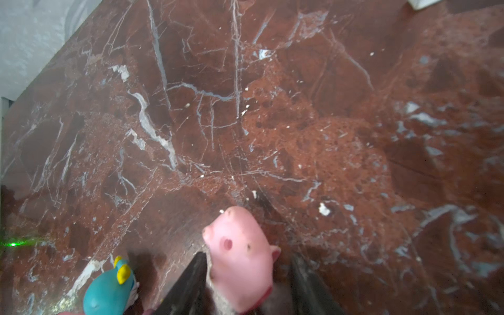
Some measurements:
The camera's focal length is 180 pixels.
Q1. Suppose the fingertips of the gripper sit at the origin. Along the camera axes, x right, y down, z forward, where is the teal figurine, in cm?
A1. (-8.0, 2.7, 1.3)

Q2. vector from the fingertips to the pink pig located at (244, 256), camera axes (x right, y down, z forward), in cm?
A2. (0.0, -0.6, -0.8)

